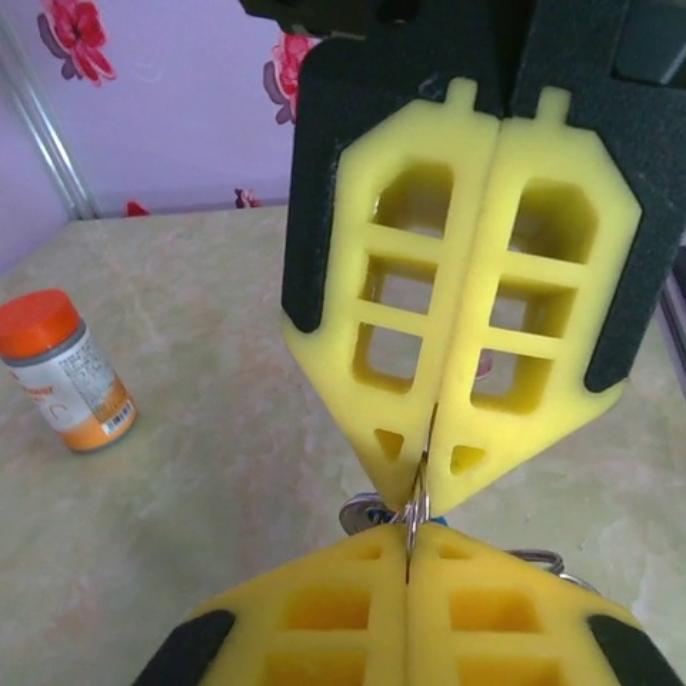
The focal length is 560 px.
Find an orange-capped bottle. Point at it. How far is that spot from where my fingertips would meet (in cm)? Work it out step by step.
Where the fingertips would meet: at (406, 518), depth: about 9.5 cm
Orange-capped bottle: at (63, 372), depth: about 35.9 cm
Ahead = object depth - fingertip depth = 35.9 - 9.5 = 26.4 cm
Right of the fingertips: about -21.8 cm
Down from the fingertips: about -1.1 cm
Total distance = sqrt(ahead^2 + right^2 + down^2) = sqrt(26.4^2 + (-21.8)^2 + (-1.1)^2) = 34.3 cm
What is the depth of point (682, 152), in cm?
6.7
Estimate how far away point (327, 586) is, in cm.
7.1
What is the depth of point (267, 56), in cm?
65.4
